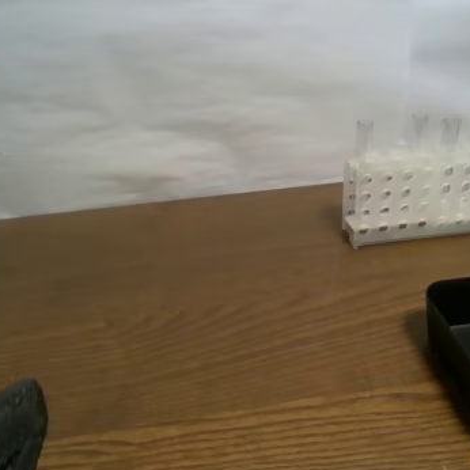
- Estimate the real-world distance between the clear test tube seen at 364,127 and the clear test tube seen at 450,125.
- My estimate is 0.131 m.
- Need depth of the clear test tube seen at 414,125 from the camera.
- 0.618 m or so.
